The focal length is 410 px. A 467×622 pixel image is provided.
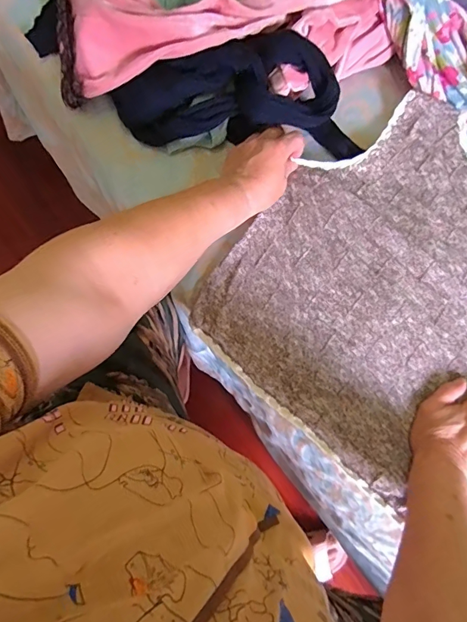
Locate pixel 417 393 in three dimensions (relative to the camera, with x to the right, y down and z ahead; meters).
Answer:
(0.225, 0.101, 0.496)

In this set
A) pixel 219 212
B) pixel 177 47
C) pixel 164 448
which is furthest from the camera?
pixel 177 47

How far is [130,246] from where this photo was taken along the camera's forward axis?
359mm

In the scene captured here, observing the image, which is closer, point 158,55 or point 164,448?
point 164,448

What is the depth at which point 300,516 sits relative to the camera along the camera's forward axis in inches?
39.62

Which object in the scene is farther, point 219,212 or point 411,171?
point 411,171

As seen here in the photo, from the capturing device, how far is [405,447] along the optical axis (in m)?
0.48

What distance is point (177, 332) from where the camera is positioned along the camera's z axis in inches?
25.67

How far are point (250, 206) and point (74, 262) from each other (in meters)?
0.24

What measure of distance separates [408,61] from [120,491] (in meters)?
0.61

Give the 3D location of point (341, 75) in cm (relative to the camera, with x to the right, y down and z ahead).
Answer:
(14.9, -32.7, 56.6)

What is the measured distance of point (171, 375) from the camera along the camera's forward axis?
0.60m

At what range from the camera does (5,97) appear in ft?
3.30

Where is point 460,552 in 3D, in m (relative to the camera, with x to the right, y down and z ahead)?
(0.195, 0.208, 0.346)

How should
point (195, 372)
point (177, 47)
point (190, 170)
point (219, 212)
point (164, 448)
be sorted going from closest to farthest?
point (164, 448) → point (219, 212) → point (177, 47) → point (190, 170) → point (195, 372)

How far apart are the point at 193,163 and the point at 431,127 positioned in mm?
331

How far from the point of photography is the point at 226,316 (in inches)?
20.97

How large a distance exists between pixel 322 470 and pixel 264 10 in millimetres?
569

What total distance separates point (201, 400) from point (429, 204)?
74.2cm

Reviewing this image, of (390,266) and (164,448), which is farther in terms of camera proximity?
(390,266)

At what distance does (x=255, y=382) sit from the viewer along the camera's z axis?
20.41 inches

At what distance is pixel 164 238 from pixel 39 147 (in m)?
1.02

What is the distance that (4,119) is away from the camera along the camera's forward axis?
1077mm
